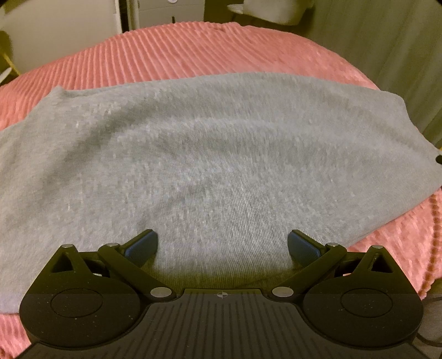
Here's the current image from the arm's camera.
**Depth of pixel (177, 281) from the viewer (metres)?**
0.136

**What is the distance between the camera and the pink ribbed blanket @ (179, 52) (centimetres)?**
30.0

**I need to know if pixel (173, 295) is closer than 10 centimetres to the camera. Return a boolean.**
true

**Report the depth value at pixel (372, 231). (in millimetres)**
180

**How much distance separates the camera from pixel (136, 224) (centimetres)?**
15.2

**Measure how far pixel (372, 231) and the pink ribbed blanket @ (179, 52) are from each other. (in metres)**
0.387

